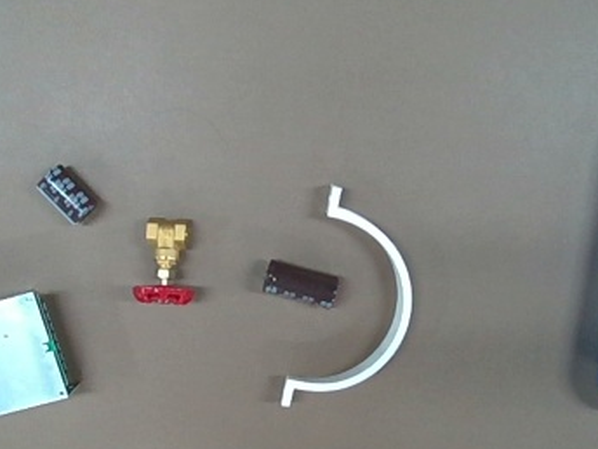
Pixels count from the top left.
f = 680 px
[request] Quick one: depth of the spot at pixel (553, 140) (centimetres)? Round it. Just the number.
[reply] 60
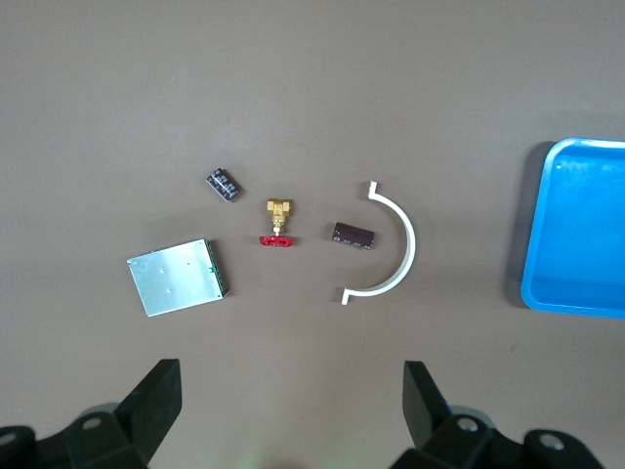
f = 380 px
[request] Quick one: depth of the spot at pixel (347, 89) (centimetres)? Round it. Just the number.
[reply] 57
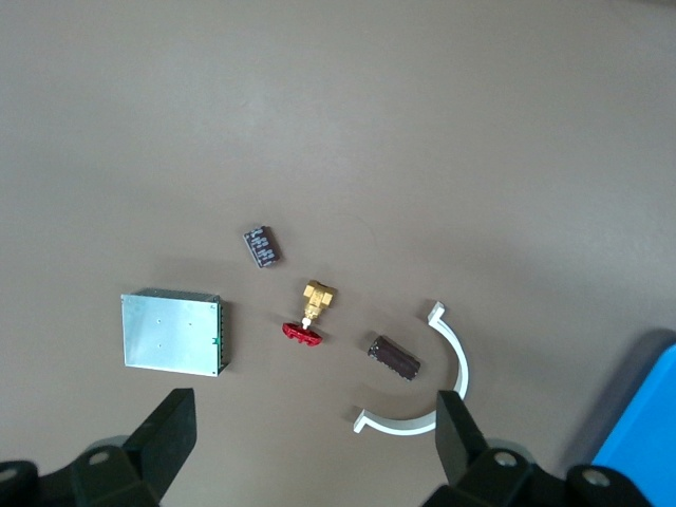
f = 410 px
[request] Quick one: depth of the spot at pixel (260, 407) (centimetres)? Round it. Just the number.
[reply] 56
